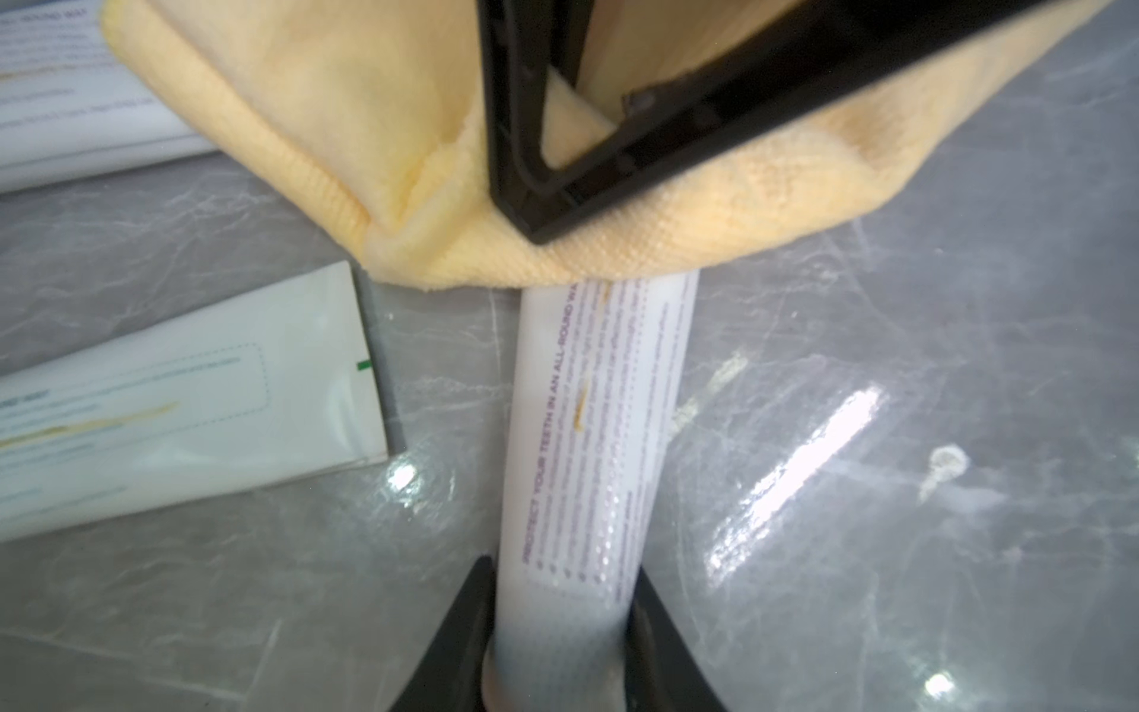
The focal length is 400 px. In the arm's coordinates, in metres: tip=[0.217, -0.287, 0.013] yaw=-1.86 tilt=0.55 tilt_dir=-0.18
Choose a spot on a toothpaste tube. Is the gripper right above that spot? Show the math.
Toothpaste tube: at (598, 419)
Going straight down, the gripper lands at: (558, 575)
Gap right in the picture ≈ 0.009 m
Gap up in the picture ≈ 0.036 m
Picture right, in the arm's axes = (cos(yaw), sin(yaw)) = (cos(-1.86), sin(-1.86)) = (-0.285, -0.958)
Picture up, in the arm's axes = (-sin(yaw), cos(yaw)) = (0.958, -0.285)
Move = gap right × picture right + gap up × picture up = 0.009 × (-0.285, -0.958) + 0.036 × (0.958, -0.285) = (0.032, -0.019) m
Goal = tip + move = (0.217, -0.287) + (0.032, -0.019) = (0.249, -0.306) m
Length of the move = √(0.032² + (-0.019)²) = 0.037 m
Lined up (within 0.02 m)? 0.037 ≥ 0.02, so no
